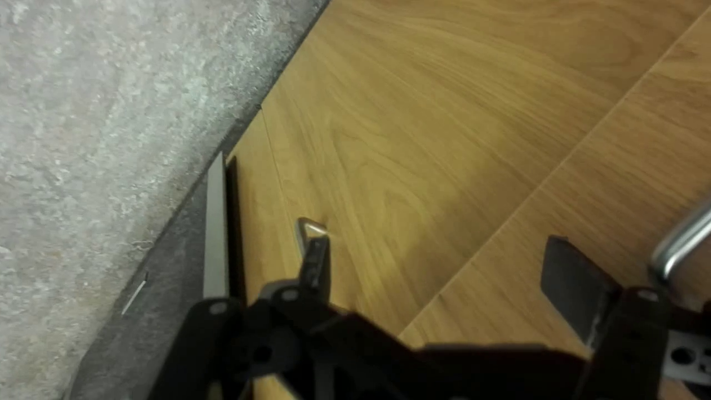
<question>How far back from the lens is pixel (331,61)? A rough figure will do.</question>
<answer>roughly 54 centimeters</answer>
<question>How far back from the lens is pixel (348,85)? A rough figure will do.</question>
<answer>roughly 46 centimeters</answer>
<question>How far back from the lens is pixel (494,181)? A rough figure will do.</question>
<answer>roughly 24 centimeters</answer>
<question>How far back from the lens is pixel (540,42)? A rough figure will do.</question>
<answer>roughly 27 centimeters</answer>
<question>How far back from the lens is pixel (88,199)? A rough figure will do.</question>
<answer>roughly 84 centimeters</answer>
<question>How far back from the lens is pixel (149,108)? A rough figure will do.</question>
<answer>roughly 78 centimeters</answer>
